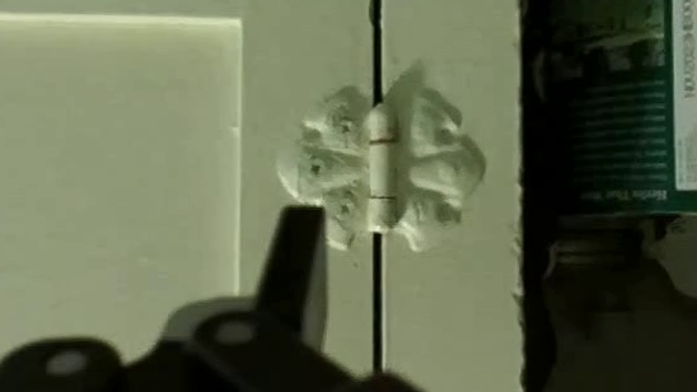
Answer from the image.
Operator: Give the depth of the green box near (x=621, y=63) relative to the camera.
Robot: 337 millimetres, roughly.
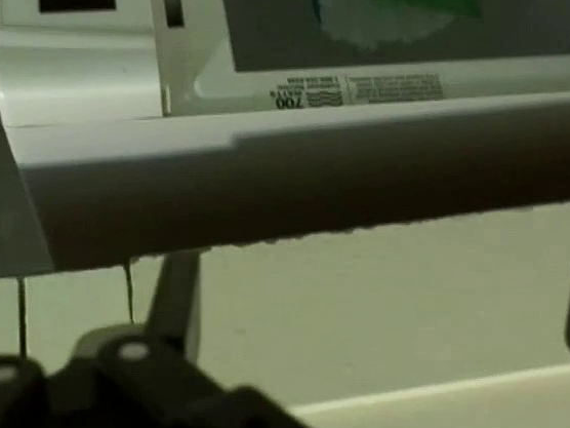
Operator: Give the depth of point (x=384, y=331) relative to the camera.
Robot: 329 millimetres, roughly.
